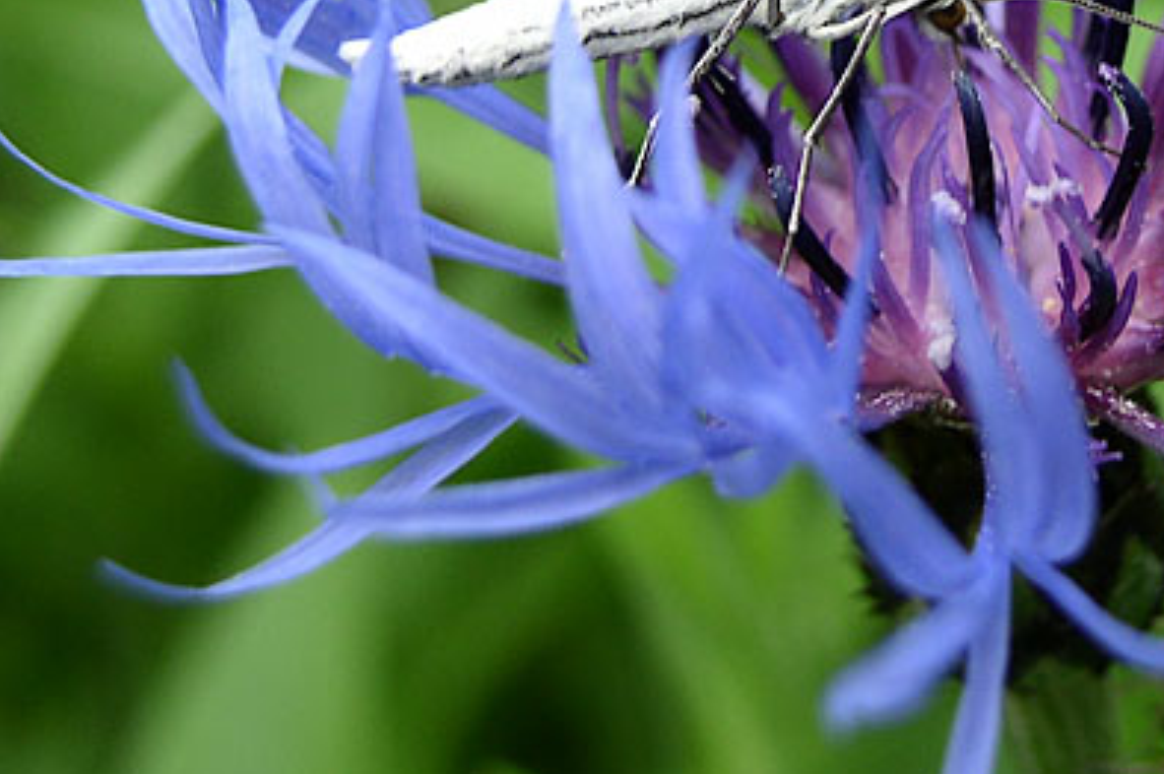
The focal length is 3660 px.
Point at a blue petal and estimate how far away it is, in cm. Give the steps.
Location: (598, 225)
Edges: (559, 7), (633, 388)
Span in the image = √((633 − 559)² + (388 − 7)²) = 388 px
True span ≈ 1.0 cm
Depth = focal length × true span ÷ span in the image = 3660 × 1.0 ÷ 388 = 9.4 cm
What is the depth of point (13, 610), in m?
0.167
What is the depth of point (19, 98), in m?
0.176
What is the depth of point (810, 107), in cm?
12.5
